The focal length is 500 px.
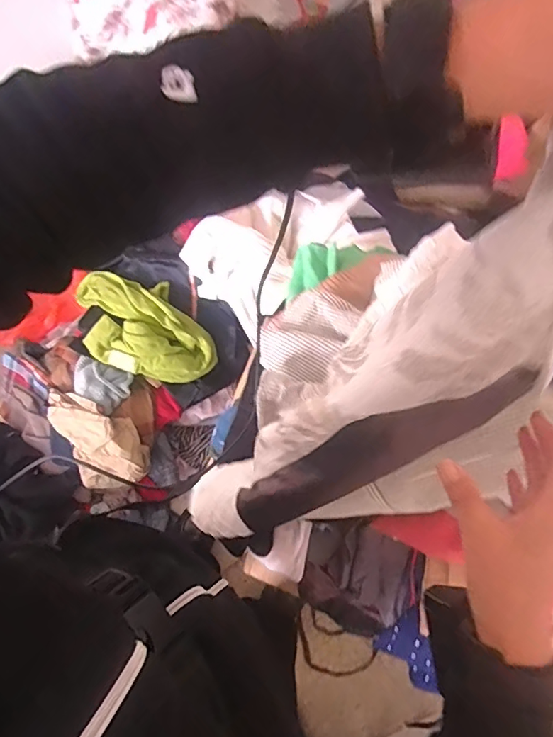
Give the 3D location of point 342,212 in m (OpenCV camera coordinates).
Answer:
(0.142, -0.333, 1.060)

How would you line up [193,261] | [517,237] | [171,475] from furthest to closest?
[171,475] → [193,261] → [517,237]

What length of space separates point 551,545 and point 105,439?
1069 millimetres

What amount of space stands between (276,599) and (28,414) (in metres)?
0.81

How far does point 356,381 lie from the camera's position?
43.7 centimetres

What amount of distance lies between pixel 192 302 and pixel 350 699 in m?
1.11

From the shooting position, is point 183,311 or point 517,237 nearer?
point 517,237

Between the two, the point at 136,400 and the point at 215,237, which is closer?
the point at 215,237

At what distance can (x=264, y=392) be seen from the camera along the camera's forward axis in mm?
632

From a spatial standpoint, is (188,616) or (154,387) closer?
(188,616)

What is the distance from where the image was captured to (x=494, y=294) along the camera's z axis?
279mm

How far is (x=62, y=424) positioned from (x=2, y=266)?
3.401 ft

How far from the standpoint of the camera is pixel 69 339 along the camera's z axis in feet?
4.32

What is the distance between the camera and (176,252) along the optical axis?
4.017 feet

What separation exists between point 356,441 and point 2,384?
1297 millimetres

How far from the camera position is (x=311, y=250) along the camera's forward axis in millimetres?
793

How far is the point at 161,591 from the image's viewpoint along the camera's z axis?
14.35 inches

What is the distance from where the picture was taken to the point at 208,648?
1.160 feet

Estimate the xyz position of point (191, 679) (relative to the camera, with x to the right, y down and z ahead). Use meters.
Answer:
(-0.054, 0.198, 0.316)

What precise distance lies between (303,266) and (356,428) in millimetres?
409

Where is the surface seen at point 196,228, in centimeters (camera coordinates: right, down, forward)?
(-19.0, -33.0, 117.0)

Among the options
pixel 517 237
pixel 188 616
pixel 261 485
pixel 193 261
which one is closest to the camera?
pixel 517 237

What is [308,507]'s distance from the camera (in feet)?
1.95
